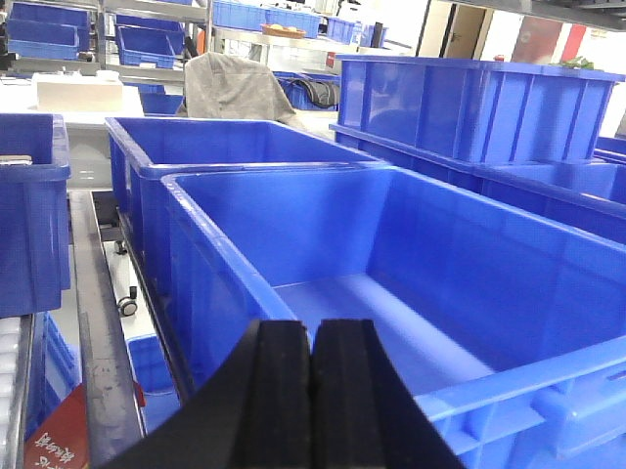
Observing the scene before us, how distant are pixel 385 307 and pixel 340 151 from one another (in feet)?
0.92

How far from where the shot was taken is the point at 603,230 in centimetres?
57.5

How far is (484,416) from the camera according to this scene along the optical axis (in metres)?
0.21

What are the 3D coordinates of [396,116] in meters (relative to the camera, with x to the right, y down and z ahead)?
(0.182, -0.188, 0.925)

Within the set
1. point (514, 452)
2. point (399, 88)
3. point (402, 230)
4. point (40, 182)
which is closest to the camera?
point (514, 452)

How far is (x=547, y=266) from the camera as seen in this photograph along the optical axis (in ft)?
1.52

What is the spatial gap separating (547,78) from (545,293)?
482 millimetres

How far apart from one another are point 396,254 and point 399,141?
1.089 feet

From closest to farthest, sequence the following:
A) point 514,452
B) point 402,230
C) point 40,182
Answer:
1. point 514,452
2. point 40,182
3. point 402,230

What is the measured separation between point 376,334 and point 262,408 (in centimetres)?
3.3

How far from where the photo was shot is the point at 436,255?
0.59 m

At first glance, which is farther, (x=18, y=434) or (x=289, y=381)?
(x=18, y=434)

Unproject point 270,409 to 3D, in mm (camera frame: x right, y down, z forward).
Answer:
(-5, 34, 85)

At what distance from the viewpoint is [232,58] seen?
200.6 cm

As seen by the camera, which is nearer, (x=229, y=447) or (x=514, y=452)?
(x=229, y=447)

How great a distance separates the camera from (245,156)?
1.01 meters

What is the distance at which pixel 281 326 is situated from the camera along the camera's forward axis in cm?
11.0

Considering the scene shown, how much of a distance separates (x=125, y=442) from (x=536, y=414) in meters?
0.28

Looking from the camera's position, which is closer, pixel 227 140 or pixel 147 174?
pixel 147 174

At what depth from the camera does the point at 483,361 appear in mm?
516

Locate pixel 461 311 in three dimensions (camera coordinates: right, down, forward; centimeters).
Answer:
(18.5, 11.1, 56.2)

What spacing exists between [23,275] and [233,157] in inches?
20.92

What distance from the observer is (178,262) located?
0.48 m
